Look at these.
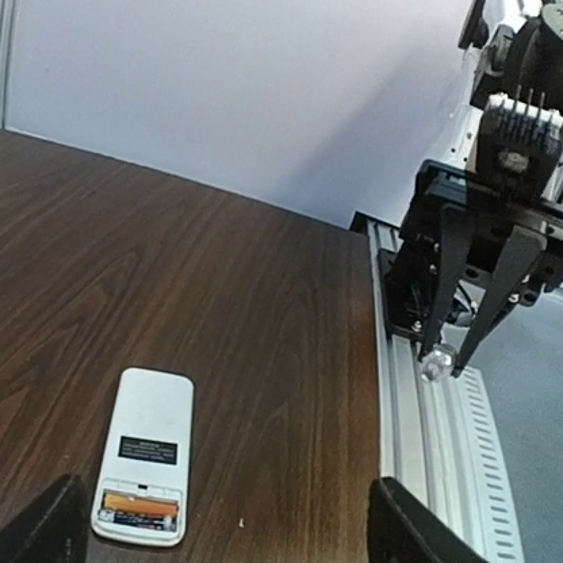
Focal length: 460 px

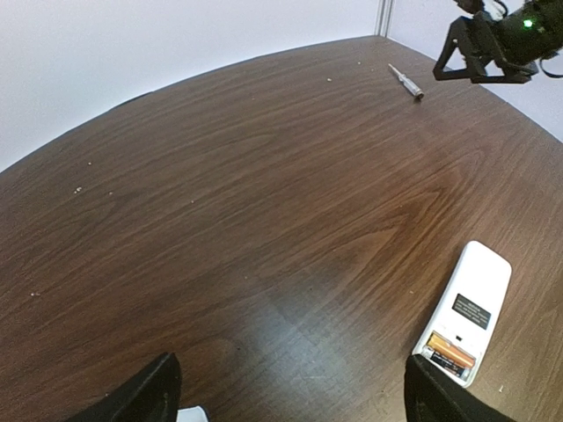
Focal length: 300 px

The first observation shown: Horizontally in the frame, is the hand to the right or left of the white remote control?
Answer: Right.
